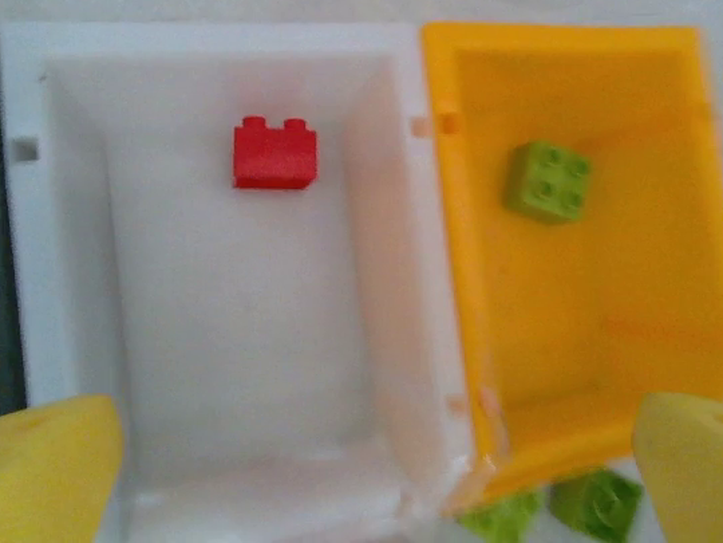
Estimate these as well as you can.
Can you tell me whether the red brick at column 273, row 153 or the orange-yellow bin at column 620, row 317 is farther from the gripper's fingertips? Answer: the orange-yellow bin
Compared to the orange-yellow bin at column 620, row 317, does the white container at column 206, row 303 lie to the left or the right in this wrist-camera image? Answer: left
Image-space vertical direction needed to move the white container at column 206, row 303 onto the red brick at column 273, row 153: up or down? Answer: up
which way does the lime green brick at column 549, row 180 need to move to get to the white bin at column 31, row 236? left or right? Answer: left
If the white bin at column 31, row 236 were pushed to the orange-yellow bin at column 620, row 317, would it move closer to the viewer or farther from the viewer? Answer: farther
